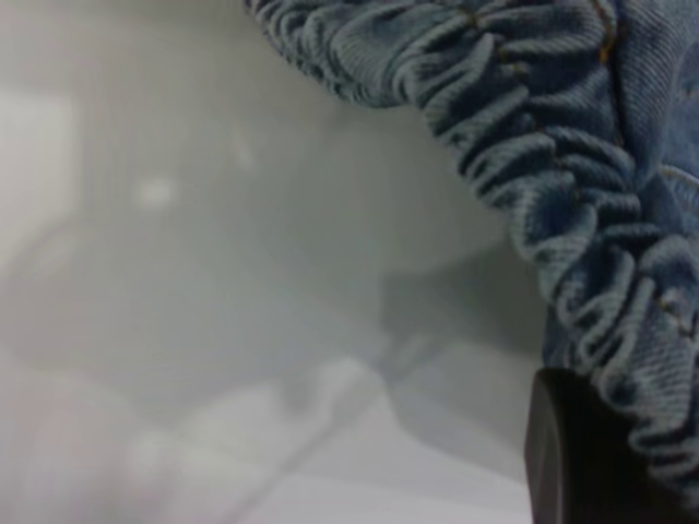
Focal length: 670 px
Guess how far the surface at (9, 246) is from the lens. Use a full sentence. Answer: Seen from the camera, the surface at (9, 246) lies at a depth of 19.2cm.
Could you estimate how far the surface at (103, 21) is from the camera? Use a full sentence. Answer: From the viewpoint of this photo, the surface at (103, 21) is 18.6cm away.
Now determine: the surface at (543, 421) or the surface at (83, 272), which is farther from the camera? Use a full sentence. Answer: Between the surface at (83, 272) and the surface at (543, 421), the one that lies farther from the camera is the surface at (83, 272).
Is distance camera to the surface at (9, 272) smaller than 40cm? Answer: Yes.
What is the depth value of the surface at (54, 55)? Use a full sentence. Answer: From the lens, the surface at (54, 55) is about 18.4cm away.
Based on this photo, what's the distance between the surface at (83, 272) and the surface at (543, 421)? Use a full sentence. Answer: Measured in 3D, the distance from the surface at (83, 272) to the surface at (543, 421) is 14.1cm.
